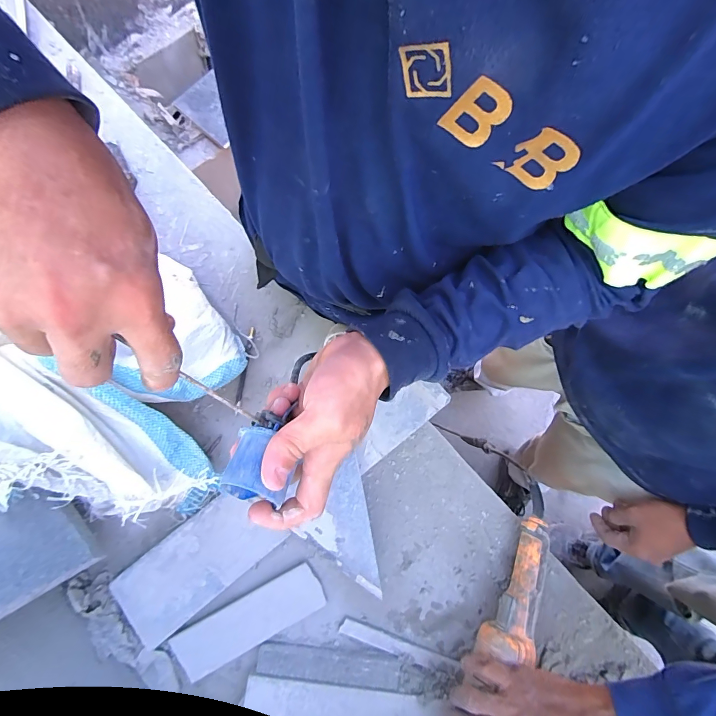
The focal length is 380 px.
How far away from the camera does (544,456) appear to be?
0.762 metres

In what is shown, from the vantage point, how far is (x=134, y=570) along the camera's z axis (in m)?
0.458

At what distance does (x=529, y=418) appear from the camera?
1257 millimetres

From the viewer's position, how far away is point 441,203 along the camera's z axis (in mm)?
259

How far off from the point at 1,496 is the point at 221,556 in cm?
23.3

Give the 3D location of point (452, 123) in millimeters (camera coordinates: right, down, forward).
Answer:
(46, -113, 185)

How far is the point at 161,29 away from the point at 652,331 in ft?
4.852

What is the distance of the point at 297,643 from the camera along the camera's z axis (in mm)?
460

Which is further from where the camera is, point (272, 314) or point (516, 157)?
point (272, 314)

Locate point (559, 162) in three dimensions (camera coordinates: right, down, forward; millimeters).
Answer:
(99, -97, 188)

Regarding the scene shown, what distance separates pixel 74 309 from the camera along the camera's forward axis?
14.7 centimetres

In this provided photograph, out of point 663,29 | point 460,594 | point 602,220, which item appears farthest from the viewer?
point 460,594

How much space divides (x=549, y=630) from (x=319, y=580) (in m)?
0.290

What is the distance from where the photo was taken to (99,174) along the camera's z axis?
149 mm

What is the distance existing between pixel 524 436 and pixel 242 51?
4.124ft

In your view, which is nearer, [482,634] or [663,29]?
[663,29]

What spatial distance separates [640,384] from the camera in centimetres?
39.7

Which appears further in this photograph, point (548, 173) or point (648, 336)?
point (648, 336)

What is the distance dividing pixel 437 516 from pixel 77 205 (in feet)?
1.620

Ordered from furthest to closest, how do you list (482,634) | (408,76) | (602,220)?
(482,634) > (602,220) > (408,76)

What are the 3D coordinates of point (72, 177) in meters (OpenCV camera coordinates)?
(-0.106, -0.067, 0.142)

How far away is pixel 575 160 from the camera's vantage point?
0.183 metres

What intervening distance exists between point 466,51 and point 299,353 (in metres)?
0.428
